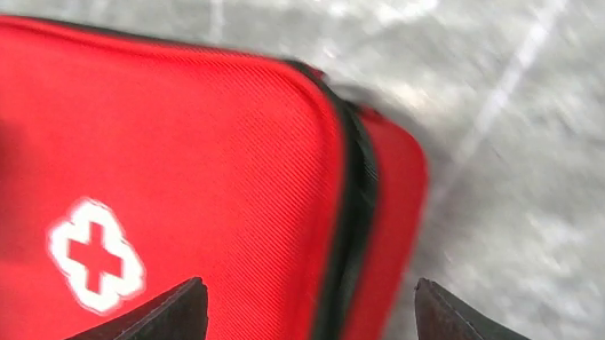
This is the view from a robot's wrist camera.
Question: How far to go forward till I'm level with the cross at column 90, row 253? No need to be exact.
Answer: 6 centimetres more.

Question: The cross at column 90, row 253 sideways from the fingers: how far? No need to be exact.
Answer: It's 12 centimetres to the left.

